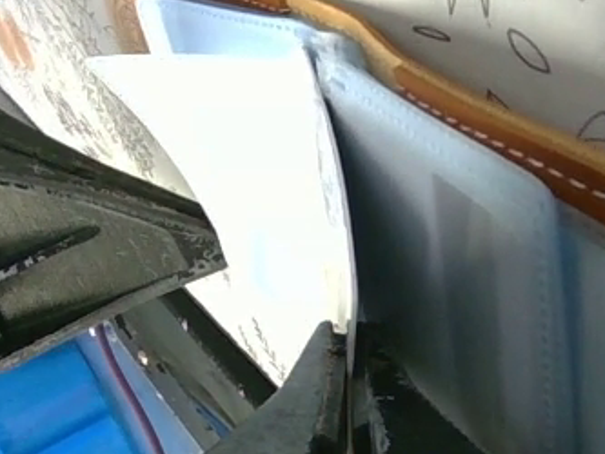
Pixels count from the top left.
- How much further from the camera does pixel 222,108 appear to be than pixel 358,385? A rough figure will do. Tell me briefly.
- By about 0.04 metres.
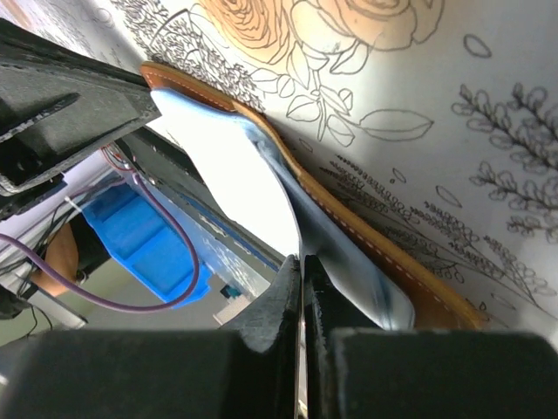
- How much further from the camera does pixel 39,158 appear to be than pixel 418,394? A rough figure will do. Tell me briefly.
- By about 0.16 metres.
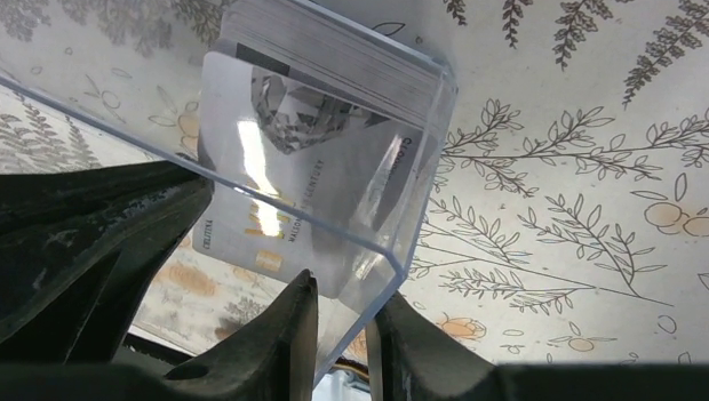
- How much further from the camera does pixel 225,280 appear to be than pixel 644,191? A rough figure will do. Tell me briefly.
- By about 0.11 metres.
